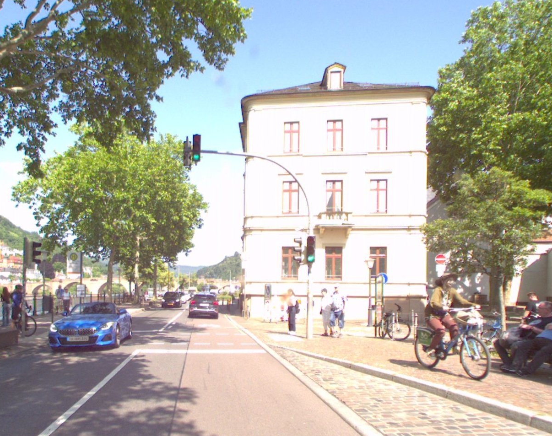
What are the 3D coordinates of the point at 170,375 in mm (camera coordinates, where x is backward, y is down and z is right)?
(-7558, 2799, -1906)

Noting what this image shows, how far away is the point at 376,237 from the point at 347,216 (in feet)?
7.17

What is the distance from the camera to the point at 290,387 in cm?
690

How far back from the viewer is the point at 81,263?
21.8 metres

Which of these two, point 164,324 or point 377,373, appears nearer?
point 377,373

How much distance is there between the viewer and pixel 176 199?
31.6m

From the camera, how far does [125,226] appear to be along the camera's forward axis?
34.2 metres

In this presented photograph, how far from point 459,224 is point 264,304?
1673cm

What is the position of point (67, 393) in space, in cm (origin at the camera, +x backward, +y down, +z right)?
(-594, 257, -312)

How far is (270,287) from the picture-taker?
24.8m

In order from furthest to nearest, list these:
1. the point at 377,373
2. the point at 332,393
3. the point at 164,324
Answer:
the point at 164,324 > the point at 377,373 > the point at 332,393

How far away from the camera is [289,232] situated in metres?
28.9

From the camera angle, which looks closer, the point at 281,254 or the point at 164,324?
the point at 164,324

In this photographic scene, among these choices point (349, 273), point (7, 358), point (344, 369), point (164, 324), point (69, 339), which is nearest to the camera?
point (344, 369)

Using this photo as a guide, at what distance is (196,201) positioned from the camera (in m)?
32.8

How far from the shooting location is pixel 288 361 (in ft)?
30.9

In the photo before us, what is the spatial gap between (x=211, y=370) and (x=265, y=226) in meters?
20.8

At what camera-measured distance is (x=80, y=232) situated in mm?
31580

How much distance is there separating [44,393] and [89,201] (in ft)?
93.4

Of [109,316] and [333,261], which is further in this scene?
[333,261]

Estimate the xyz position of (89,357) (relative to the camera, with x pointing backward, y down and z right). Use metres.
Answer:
(-9.77, 3.26, -4.48)

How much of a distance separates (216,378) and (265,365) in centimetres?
170

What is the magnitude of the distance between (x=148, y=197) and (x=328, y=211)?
11819mm
